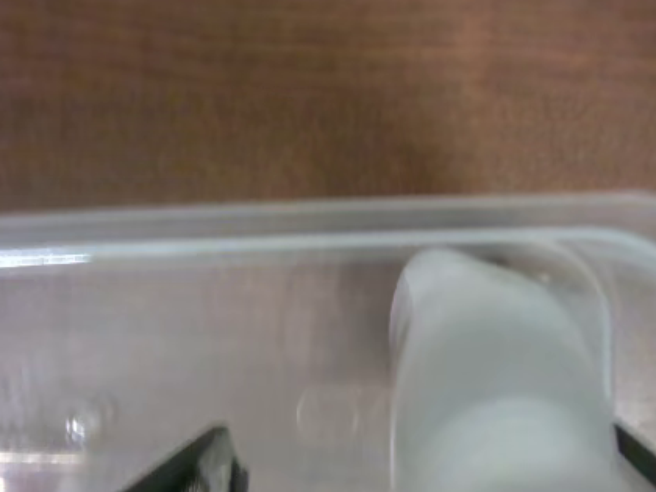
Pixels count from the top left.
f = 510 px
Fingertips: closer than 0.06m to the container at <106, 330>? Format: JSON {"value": false}
